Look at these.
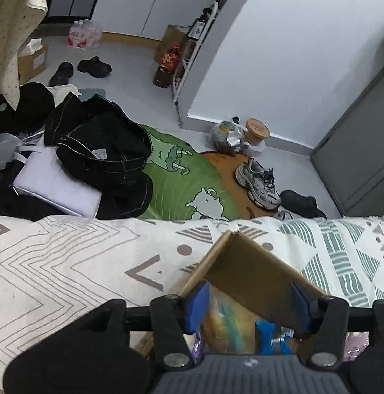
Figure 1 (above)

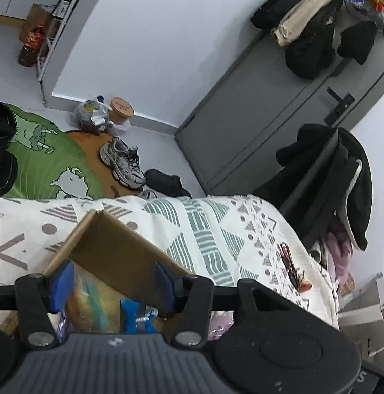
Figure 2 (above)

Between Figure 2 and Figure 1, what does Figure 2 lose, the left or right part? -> Left
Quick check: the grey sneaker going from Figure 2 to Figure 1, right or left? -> Right
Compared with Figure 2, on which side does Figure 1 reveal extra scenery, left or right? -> Left
